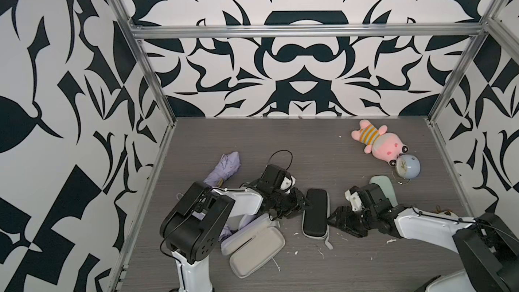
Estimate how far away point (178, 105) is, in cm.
121.8
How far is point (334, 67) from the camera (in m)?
1.082
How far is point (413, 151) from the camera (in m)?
1.130
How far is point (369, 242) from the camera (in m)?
0.880
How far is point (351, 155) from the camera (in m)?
1.105
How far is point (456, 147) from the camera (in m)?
1.125
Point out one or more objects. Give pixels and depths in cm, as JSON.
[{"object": "aluminium cage frame", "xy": [487, 26], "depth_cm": 90.6}, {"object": "lavender open umbrella case", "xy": [263, 246], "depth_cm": 85.8}, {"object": "pink plush pig toy", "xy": [387, 147], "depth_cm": 104.8}, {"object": "blue round alarm clock", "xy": [408, 166], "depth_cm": 97.4}]
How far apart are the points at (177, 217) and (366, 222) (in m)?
0.501
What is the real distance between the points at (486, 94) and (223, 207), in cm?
95.4
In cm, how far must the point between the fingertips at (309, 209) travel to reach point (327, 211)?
6.2
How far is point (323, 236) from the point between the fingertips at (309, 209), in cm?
10.3
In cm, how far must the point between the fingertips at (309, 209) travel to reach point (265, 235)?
16.5
